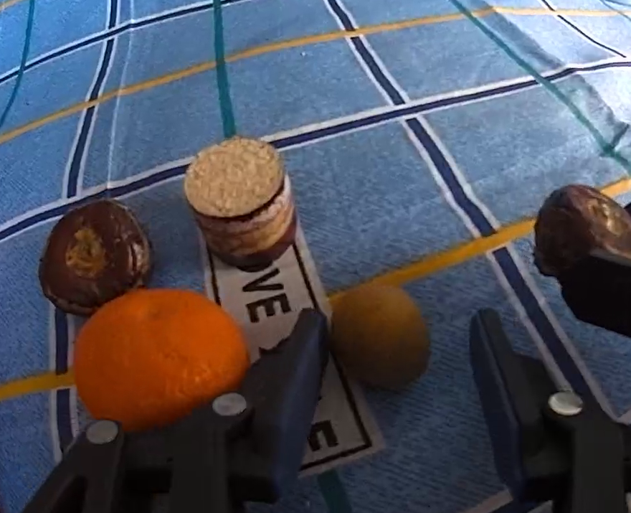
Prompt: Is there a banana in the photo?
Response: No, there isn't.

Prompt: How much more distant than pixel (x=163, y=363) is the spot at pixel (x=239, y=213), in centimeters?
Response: approximately 3.3 cm

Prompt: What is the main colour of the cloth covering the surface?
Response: The cloth is mainly blue.

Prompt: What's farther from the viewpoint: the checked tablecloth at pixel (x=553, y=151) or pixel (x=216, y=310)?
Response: the checked tablecloth at pixel (x=553, y=151)

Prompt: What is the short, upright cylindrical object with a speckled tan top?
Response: It looks like a cork stopper.

